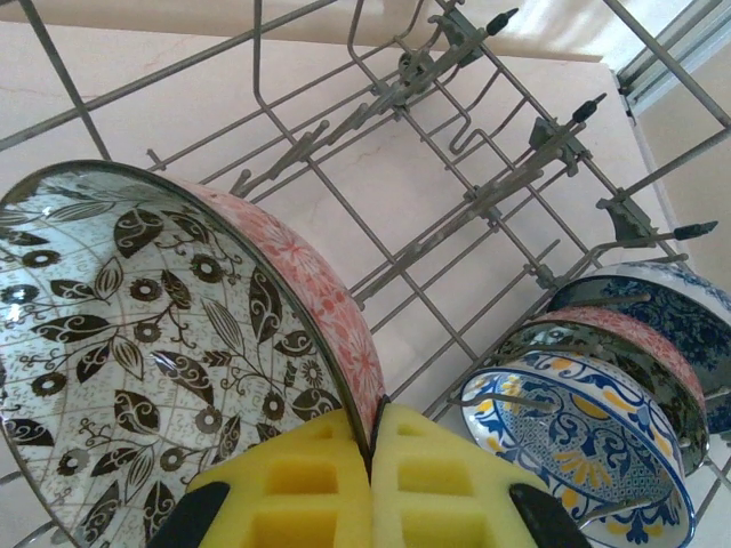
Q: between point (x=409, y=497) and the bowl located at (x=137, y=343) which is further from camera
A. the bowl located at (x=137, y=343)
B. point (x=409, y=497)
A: A
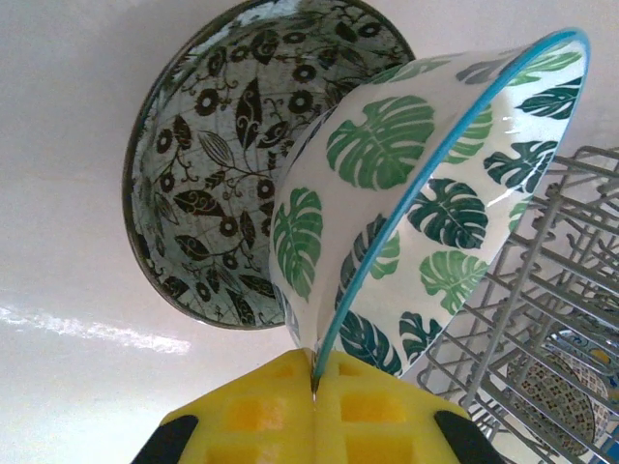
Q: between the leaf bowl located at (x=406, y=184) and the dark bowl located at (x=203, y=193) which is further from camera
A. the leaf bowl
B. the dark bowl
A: B
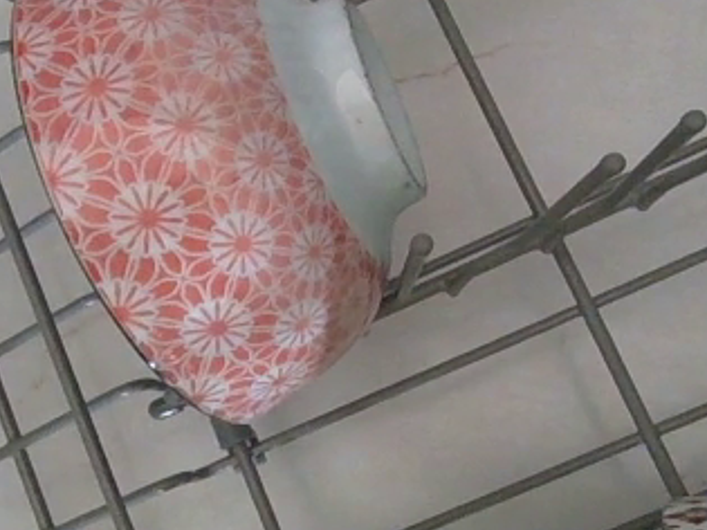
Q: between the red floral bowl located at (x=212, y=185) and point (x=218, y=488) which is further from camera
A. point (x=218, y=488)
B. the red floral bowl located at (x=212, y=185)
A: A
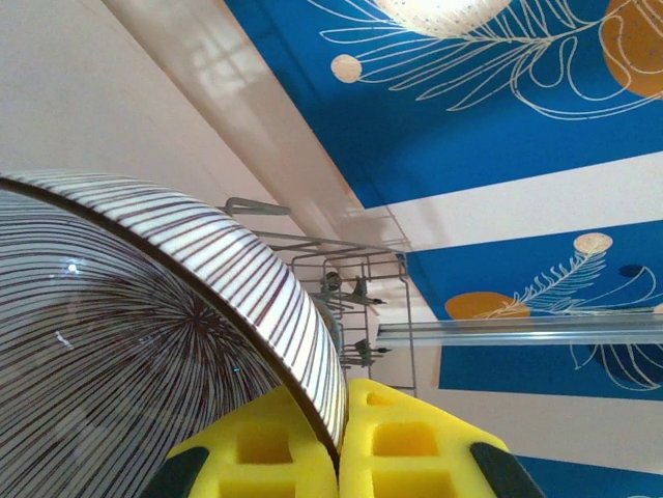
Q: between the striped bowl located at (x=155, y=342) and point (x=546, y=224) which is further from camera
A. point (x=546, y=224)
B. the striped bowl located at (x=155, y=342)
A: A
